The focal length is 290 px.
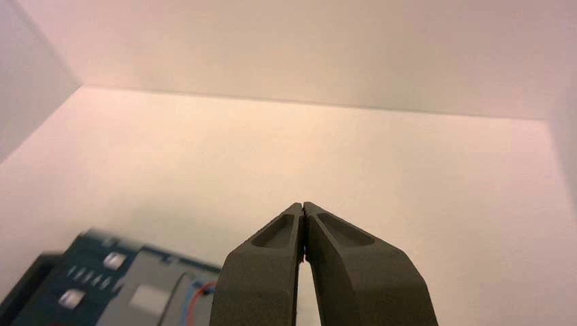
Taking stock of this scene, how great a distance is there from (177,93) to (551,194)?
2.596ft

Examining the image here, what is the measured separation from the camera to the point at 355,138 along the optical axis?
1.894ft

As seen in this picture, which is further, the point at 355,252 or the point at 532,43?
the point at 532,43

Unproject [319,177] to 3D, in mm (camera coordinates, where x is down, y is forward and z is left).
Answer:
(30, 532, -59)

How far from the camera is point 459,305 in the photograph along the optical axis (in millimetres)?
381

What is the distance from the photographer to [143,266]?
0.381 meters

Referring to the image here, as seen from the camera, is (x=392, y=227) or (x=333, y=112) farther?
(x=333, y=112)

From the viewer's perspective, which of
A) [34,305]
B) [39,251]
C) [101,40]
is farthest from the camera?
[101,40]

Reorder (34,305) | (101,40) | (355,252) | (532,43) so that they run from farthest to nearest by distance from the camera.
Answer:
(101,40), (532,43), (34,305), (355,252)

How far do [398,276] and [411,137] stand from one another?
538mm

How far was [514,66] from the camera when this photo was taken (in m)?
0.481

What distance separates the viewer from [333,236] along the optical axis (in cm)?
9.6

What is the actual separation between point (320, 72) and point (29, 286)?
1.893 ft

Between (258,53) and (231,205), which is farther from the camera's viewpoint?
(258,53)

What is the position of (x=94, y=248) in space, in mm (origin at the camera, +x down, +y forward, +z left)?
(124, 404, 271)

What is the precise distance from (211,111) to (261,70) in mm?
158

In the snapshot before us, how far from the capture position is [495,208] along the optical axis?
45.4 cm

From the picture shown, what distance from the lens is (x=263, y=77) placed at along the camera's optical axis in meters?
0.632

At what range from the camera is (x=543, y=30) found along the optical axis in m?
0.433

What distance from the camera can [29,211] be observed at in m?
0.569

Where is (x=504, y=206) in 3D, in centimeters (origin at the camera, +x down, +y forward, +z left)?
(7.2, 45.4, -34.5)

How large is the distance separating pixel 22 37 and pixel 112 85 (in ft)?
0.664

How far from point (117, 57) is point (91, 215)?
1.284ft
